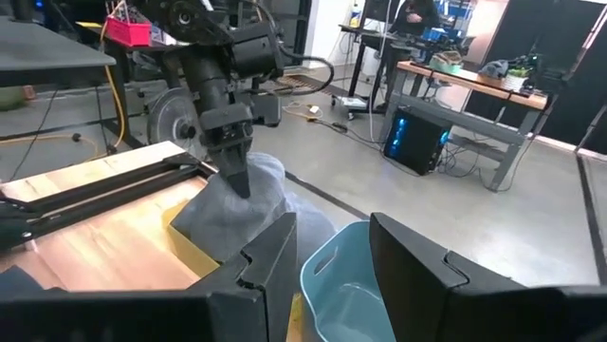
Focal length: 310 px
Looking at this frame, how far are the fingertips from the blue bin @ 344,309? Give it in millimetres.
397
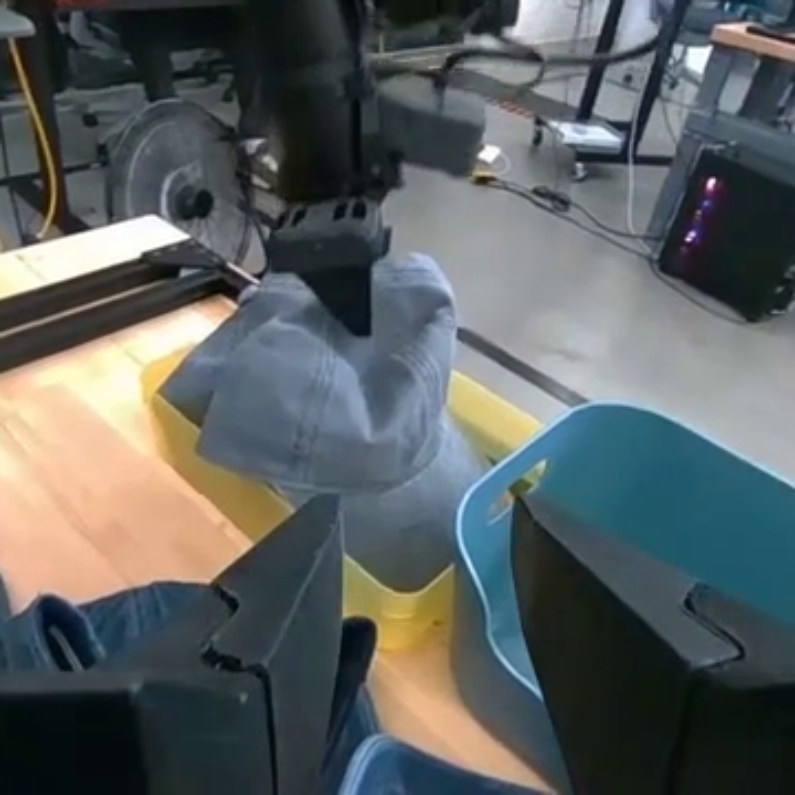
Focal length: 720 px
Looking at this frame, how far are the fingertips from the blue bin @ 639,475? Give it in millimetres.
373
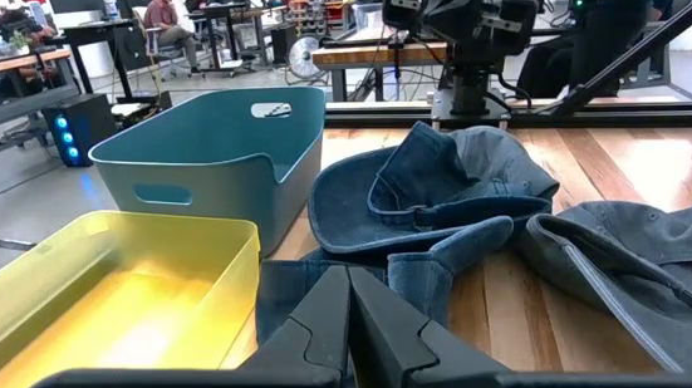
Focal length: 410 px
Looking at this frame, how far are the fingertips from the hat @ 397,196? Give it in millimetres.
337
